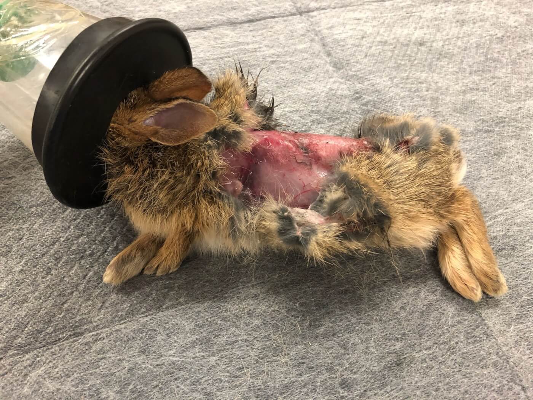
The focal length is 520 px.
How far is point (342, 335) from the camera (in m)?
0.223
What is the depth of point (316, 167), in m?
0.219
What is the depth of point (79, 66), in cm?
18.1
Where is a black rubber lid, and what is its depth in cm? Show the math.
Location: (97, 99)
Endpoints: (47, 182), (145, 19)
Span in pixels = sqrt((145 - 47)^2 + (182 - 19)^2) = 190 px
Actual span: about 7.0 cm
Distance from the camera = focal length * actual span / span in pixels = 520 * 7.0 / 190 = 19.2 cm
